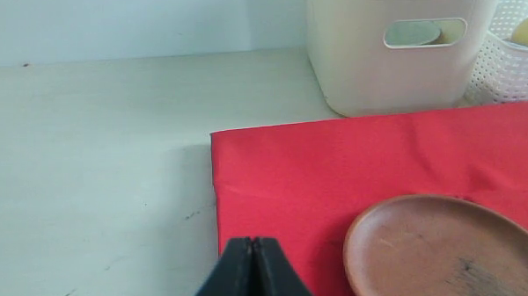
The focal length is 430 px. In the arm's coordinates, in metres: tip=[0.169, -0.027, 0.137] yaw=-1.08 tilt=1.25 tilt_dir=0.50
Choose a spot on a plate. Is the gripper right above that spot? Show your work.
Plate: pixel (446, 279)
Where the gripper would land: below the picture
Gap right in the picture ≈ 0.125 m
Gap up in the picture ≈ 0.102 m
Picture right, in the arm's axes = (cos(yaw), sin(yaw)) = (cos(-1.08), sin(-1.08)) = (0.471, -0.882)
Picture up, in the arm's axes = (-sin(yaw), cos(yaw)) = (0.882, 0.471)
Move = gap right × picture right + gap up × picture up = 0.125 × (0.471, -0.882) + 0.102 × (0.882, 0.471) = (0.149, -0.062) m
Goal = tip + move = (0.169, -0.027) + (0.149, -0.062) = (0.318, -0.089) m
Length of the move = √(0.149² + (-0.062)²) = 0.161 m
Lined up (within 0.02 m)? 0.161 ≥ 0.02, so no
